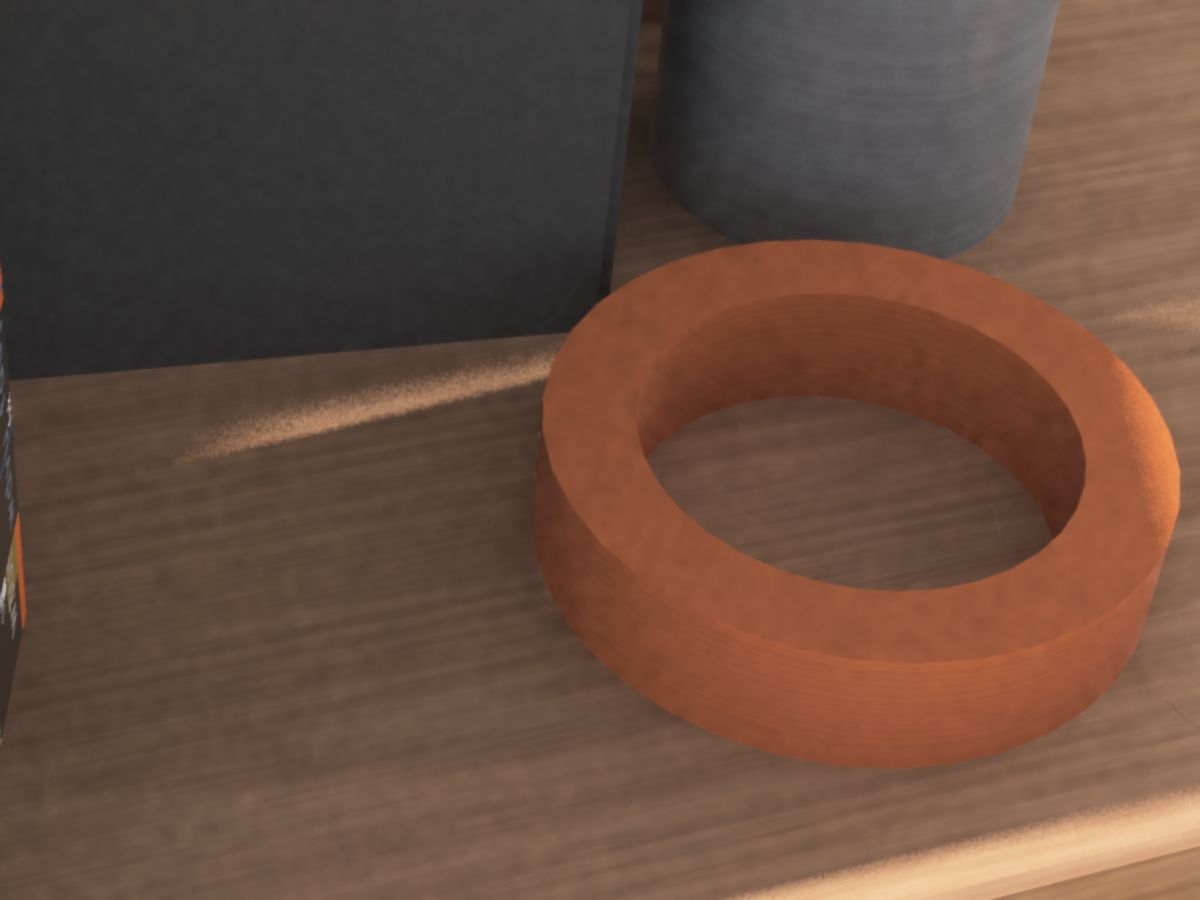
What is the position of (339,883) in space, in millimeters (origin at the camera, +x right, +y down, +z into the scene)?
(-39, 65, 403)

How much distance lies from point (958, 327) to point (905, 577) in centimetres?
4.8

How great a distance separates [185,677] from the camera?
1.416ft

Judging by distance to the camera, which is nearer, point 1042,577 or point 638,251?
point 1042,577

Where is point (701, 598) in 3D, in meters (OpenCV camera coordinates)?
(0.016, 0.023, 0.421)

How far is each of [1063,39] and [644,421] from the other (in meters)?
0.18

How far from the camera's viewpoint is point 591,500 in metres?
0.44

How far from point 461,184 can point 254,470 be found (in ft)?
0.20

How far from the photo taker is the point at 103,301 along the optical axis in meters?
0.47

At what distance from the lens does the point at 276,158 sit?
18.27 inches

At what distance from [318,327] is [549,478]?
69 millimetres

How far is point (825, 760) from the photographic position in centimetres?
42.9

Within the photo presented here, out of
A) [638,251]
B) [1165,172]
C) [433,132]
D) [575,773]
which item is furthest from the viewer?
[1165,172]

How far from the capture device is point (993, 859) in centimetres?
41.7

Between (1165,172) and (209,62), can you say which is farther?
(1165,172)

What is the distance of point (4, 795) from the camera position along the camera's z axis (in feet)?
1.34

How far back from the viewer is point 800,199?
51.9 centimetres

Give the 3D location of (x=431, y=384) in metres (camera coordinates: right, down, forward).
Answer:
(-0.031, -0.012, 0.491)

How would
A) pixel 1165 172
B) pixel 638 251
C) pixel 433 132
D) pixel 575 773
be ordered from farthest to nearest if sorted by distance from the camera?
1. pixel 1165 172
2. pixel 638 251
3. pixel 433 132
4. pixel 575 773

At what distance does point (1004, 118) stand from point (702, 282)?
0.08 meters

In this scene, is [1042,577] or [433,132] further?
[433,132]

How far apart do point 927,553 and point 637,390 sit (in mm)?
59

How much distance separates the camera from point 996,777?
430 millimetres
